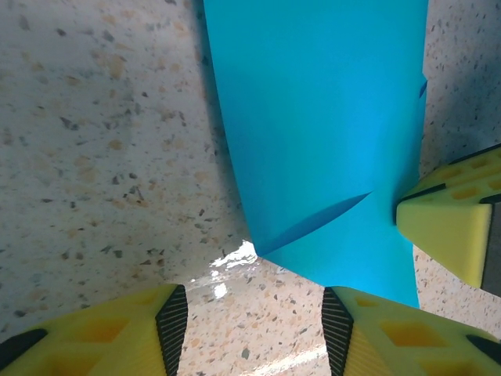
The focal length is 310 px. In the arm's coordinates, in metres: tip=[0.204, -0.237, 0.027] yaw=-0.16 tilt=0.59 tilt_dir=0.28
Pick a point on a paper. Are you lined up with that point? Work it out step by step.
Paper: pixel (318, 77)
Spot straight below the gripper: (228, 274)
Error right in the picture ≈ 0.038 m
Error up in the picture ≈ 0.068 m
Picture right, in the arm's axes = (cos(yaw), sin(yaw)) = (cos(-0.16), sin(-0.16)) = (0.987, -0.159)
Picture up, in the arm's axes = (-sin(yaw), cos(yaw)) = (0.159, 0.987)
Move = error right × picture right + error up × picture up = 0.038 × (0.987, -0.159) + 0.068 × (0.159, 0.987) = (0.048, 0.061) m
Goal = tip + move = (0.204, -0.237) + (0.048, 0.061) = (0.252, -0.176) m
Length of the move = √(0.048² + 0.061²) = 0.078 m
Lined up (within 0.02 m)? 0.078 ≥ 0.02, so no
